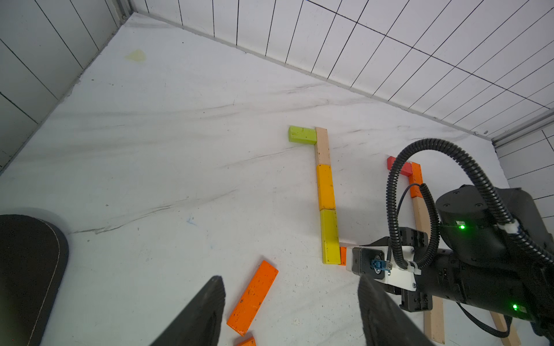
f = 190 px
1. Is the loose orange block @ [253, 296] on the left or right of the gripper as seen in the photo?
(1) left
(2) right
(1)
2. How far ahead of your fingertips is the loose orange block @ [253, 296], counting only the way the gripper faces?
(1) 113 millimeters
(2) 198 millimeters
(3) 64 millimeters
(1)
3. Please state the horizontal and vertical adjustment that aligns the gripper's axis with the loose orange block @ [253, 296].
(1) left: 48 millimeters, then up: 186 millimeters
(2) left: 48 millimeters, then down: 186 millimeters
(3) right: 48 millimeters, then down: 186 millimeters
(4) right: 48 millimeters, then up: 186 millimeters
(2)
